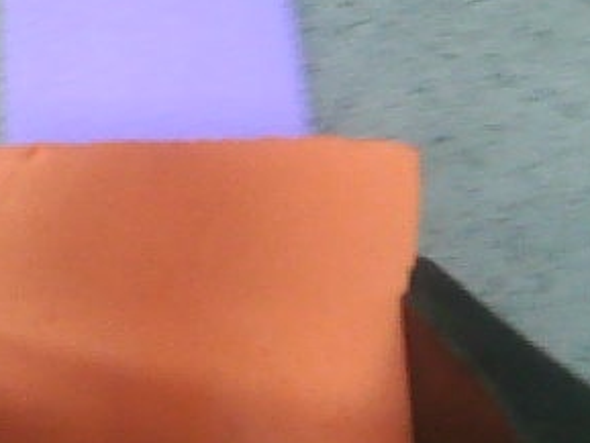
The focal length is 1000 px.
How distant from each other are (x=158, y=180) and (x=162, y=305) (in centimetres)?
1.3

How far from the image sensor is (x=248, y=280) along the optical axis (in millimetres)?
107

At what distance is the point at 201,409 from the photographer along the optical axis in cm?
10.5

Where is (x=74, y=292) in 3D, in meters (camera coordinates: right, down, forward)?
(-0.023, 0.008, 0.103)

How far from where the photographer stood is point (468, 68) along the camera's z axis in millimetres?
279

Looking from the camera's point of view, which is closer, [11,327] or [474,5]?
[11,327]

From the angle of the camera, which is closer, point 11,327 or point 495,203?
point 11,327

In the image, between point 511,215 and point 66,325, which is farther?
point 511,215

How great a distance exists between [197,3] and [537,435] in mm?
139

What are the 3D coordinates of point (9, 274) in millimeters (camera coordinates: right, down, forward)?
(-29, 6, 102)

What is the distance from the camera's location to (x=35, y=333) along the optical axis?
0.10m

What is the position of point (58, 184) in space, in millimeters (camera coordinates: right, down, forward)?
(-25, -4, 104)

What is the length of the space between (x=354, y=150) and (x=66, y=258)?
0.109 feet

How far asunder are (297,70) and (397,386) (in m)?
0.10

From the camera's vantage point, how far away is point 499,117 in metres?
0.28

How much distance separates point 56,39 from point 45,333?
107 mm

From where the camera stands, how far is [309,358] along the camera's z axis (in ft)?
0.35

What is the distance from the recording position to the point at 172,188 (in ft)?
0.35

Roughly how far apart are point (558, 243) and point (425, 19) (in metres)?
0.07

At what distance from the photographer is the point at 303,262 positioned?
108 millimetres

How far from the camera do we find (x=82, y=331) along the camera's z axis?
4.06 inches
